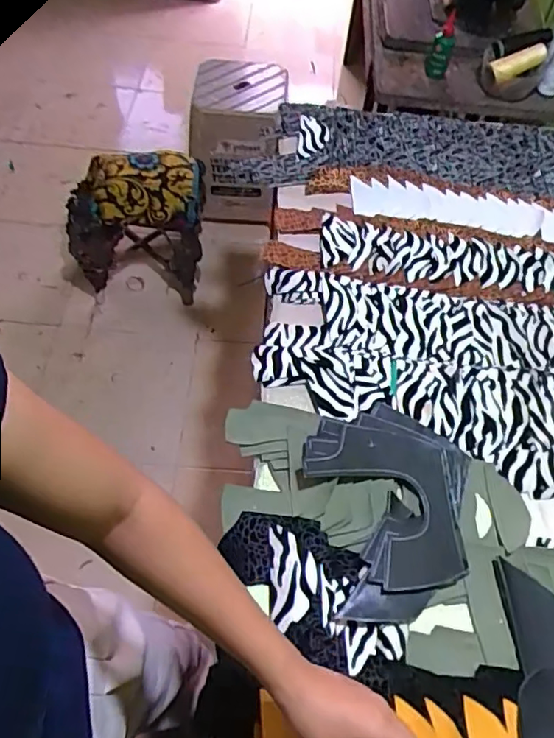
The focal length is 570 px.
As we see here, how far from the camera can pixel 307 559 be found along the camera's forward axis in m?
0.61

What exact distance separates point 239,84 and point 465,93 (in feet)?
2.97

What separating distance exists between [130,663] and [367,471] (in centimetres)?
32.6

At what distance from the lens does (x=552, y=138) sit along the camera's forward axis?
1084 mm

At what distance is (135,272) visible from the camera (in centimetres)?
186.9

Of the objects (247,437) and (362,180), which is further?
(362,180)

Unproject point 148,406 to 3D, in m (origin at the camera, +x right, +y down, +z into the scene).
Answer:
(-0.365, 0.108, 1.632)

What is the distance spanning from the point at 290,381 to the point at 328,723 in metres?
0.40

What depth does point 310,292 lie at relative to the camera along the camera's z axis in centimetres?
84.0

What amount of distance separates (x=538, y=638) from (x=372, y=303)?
0.47 m

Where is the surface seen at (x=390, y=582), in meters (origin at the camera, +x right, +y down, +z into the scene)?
(0.118, 0.223, 0.598)

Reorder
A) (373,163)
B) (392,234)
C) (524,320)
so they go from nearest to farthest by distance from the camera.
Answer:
(524,320) < (392,234) < (373,163)

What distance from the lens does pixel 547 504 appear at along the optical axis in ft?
2.23

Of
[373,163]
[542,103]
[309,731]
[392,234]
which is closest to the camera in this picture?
[309,731]

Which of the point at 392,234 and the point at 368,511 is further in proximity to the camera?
the point at 392,234

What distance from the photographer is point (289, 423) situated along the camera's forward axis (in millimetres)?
699

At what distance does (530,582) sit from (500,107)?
1.00 m

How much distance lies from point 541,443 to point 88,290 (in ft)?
4.94

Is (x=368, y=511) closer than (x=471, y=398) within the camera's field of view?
Yes

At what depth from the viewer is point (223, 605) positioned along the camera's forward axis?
440mm

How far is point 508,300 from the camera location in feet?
2.82

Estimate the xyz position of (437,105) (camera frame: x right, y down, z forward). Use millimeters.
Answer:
(340, -557, 1215)

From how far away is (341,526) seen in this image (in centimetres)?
63.8
